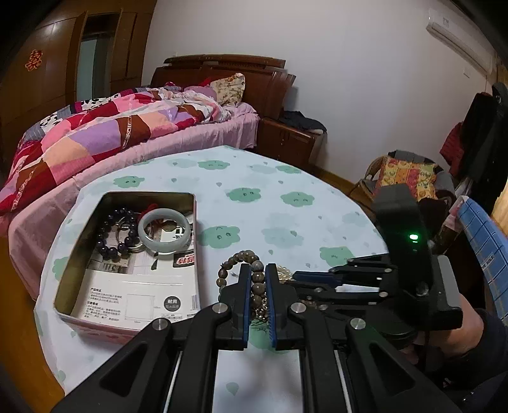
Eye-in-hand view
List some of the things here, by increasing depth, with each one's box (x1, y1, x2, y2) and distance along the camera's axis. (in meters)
- pale jade bangle: [138, 208, 191, 253]; 0.223 m
- pearl bracelet: [95, 208, 139, 262]; 0.248 m
- wooden bed: [150, 54, 296, 119]; 1.476 m
- floral pillow: [209, 73, 245, 105]; 1.490 m
- brown wooden nightstand: [254, 117, 326, 172]; 1.588 m

